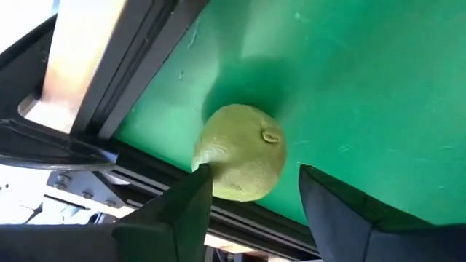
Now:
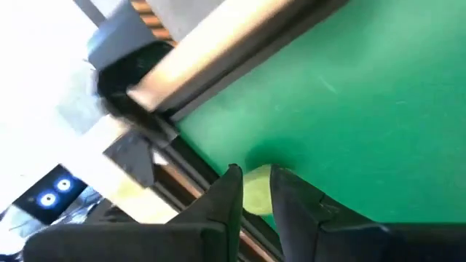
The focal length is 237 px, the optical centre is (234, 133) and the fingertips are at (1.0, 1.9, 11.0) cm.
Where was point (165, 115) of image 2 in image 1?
[92, 131]
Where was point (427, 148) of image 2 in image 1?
out of view
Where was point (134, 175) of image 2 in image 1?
[97, 199]
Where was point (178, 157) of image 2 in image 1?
[134, 174]
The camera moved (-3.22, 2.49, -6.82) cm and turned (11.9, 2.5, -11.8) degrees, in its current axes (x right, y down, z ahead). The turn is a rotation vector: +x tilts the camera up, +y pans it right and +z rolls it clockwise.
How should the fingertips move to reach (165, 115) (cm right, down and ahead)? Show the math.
Match in image 1: (92, 131)
Lens distortion: small
Without the rotation = (92, 131) rotated by (-11.9, -2.5, 11.8) degrees = (75, 150)
Parallax in x = 75 - 165 = -90 px
Pixels from centre = 75 - 234 = -159 px
Depth = (focal length * move right - pixels from centre * move ahead) / parallax = (237 * (-3.22) - (-159) * (-6.82)) / (-90) = (-763.14 - 1084.38) / (-90) = -1847.52 / (-90) = 20.5 cm
Right of the camera = (x - centre x) * depth / focal length = (165 - 234) * 20.5 / 237 = -6.0 cm
Down from the camera = (y - centre y) * depth / focal length = (115 - 133) * 20.5 / 237 = -1.6 cm
Offset = (right, down, depth) - fingertips = (-6.0, -1.6, 20.5) - (1.0, 1.9, 11.0) = (-7.0, -3.5, 9.5) cm
If I closed now, would that point be between the fingertips? no
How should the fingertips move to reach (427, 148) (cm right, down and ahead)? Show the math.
Match in image 1: out of view, so can't triangulate
Depth: about 17.7 cm
Right of the camera: about 14.6 cm
Down from the camera: about 1.1 cm
Offset = (right, down, depth) - fingertips = (14.6, 1.1, 17.7) - (1.0, 1.9, 11.0) = (13.6, -0.8, 6.7) cm
If I closed now, would that point be between the fingertips? no
